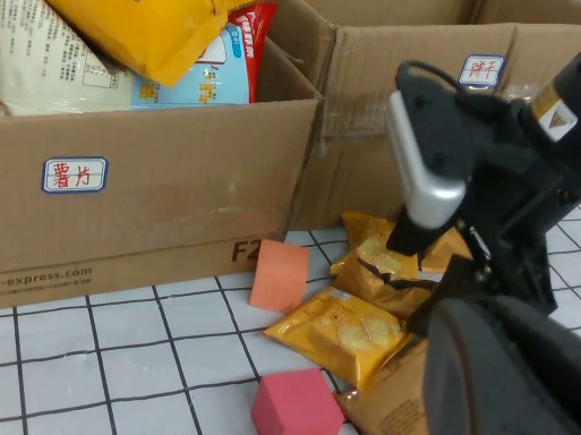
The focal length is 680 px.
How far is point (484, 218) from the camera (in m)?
0.393
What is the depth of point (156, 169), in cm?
44.0
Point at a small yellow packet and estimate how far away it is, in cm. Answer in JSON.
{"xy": [338, 331], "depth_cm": 45.2}
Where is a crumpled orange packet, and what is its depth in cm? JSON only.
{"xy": [377, 264], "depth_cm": 52.6}
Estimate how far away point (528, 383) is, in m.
0.082
